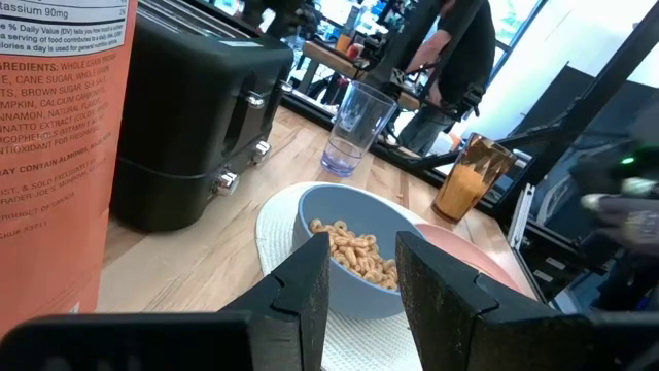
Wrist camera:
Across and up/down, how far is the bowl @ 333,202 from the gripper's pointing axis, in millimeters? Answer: 10 mm to the left, then 85 mm down
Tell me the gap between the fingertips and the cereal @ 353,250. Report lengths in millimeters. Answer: around 223 mm
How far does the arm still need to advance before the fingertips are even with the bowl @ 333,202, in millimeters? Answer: around 246 mm
